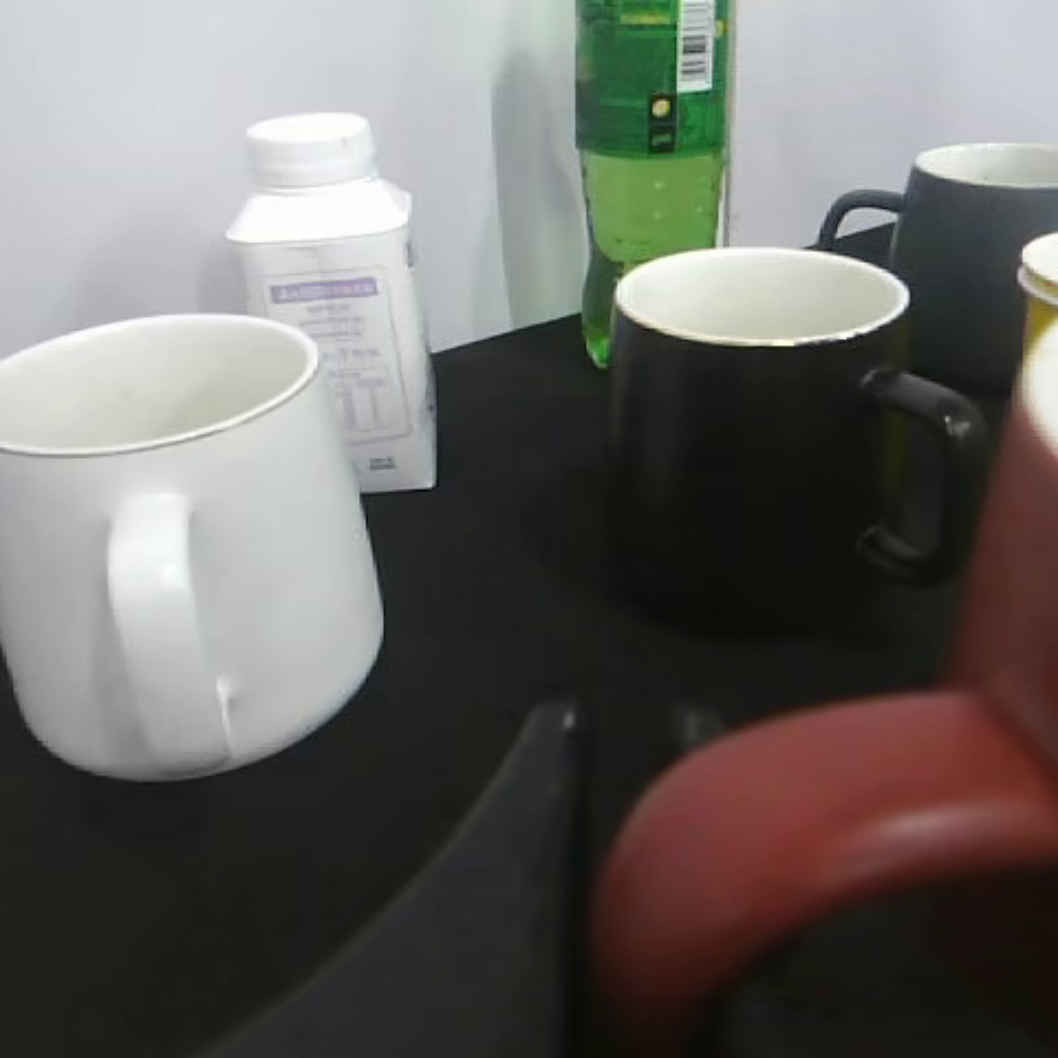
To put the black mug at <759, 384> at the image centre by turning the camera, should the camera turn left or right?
Right.
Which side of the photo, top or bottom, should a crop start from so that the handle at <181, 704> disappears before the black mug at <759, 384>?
Bottom.
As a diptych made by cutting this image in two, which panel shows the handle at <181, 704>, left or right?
Left.
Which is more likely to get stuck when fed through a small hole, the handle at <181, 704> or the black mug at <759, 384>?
The black mug.
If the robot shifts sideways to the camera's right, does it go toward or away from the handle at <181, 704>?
Away from.
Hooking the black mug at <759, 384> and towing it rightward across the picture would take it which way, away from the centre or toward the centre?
Away from the centre.
